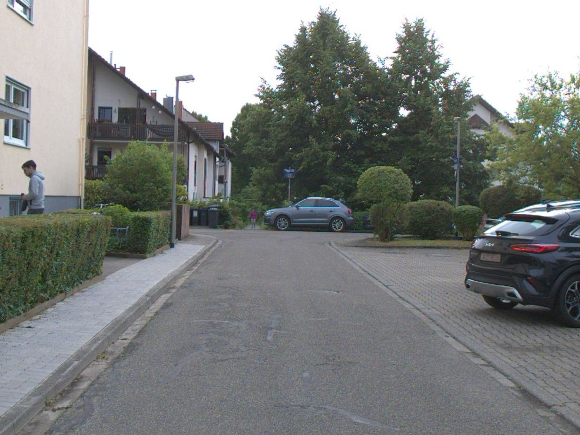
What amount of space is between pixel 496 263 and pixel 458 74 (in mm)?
33869

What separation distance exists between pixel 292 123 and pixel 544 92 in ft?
44.9

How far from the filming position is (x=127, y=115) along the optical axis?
57.7 meters

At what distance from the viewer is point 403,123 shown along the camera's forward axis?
4113 cm

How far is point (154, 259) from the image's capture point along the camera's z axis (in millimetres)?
17097

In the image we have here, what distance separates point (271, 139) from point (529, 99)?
17.5m

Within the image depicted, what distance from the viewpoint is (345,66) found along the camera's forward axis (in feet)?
143

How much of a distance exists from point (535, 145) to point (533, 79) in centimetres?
306

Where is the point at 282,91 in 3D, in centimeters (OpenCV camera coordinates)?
(-42, -671, 4239)

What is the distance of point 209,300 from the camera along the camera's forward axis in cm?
1108

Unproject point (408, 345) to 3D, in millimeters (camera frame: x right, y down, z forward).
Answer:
(1261, 1308, 8215)

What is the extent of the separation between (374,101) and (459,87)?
4.49 metres

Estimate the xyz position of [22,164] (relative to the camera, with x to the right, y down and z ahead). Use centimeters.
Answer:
(-610, -115, 1729)

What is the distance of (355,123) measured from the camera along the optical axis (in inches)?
1615

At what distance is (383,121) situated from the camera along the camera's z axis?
40.8m

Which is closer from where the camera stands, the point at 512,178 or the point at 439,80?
the point at 512,178

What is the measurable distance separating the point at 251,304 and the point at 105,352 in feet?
10.4

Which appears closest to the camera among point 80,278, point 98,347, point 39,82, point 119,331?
point 98,347

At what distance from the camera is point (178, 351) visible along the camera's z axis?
7.62 meters

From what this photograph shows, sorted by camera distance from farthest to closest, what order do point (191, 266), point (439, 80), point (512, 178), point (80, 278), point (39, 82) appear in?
point (439, 80), point (512, 178), point (39, 82), point (191, 266), point (80, 278)

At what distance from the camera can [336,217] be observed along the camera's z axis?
3621 cm

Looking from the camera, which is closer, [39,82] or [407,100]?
[39,82]

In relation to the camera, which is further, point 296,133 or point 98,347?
point 296,133
